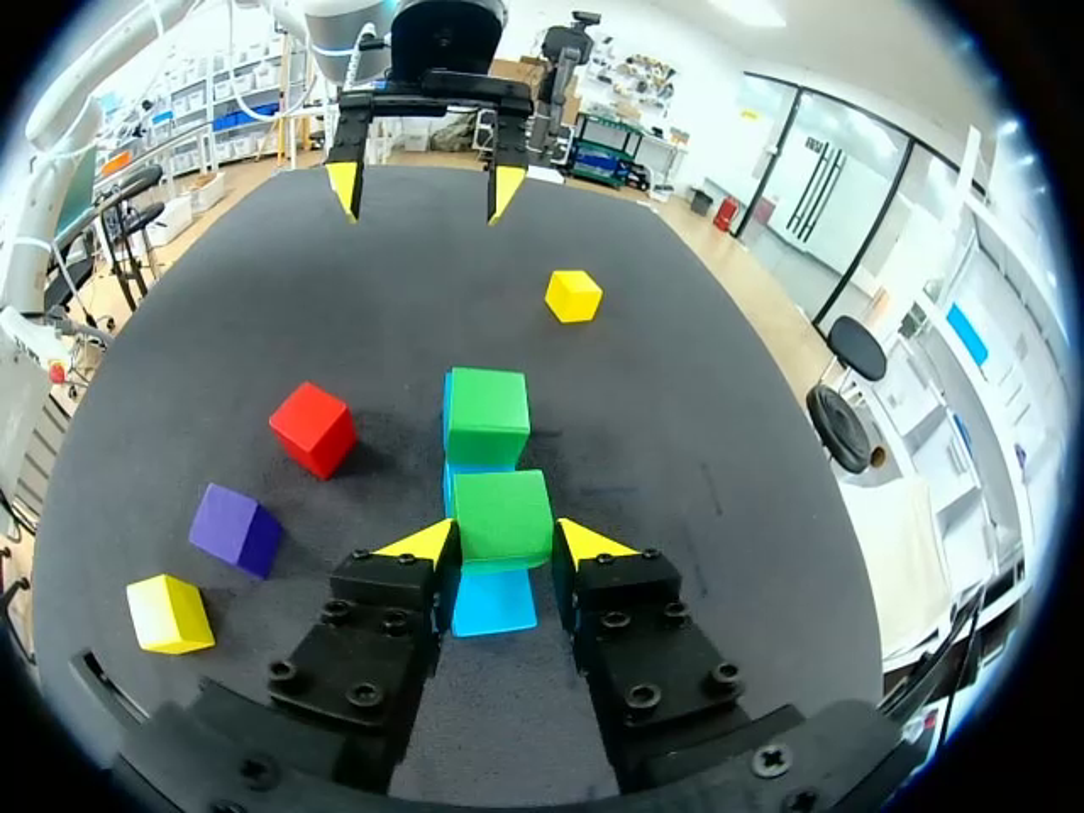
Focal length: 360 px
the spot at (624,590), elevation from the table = 92 mm
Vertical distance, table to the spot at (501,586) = 30 mm
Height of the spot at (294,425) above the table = 30 mm
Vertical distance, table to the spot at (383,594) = 85 mm
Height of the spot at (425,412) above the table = 0 mm
